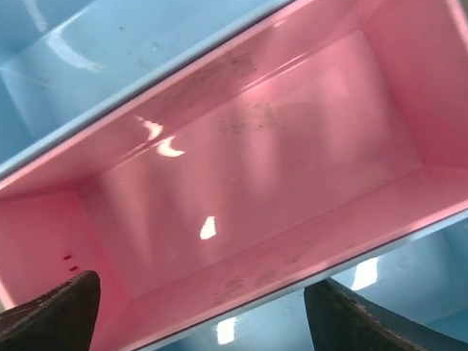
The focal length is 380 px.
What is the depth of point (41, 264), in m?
0.153
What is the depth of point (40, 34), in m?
0.185
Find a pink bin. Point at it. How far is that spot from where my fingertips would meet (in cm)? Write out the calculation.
Where the fingertips would meet: at (200, 278), depth ~ 14.9 cm
Pink bin: at (346, 125), depth ~ 17.4 cm
Ahead = object depth - fingertip depth = 17.4 - 14.9 = 2.5 cm
Right of the fingertips ~ 6.7 cm
Down from the fingertips ~ -6.7 cm
Distance = sqrt(ahead**2 + right**2 + down**2) = sqrt(2.5**2 + 6.7**2 + (-6.7)**2) = 9.8 cm
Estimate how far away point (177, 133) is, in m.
0.186
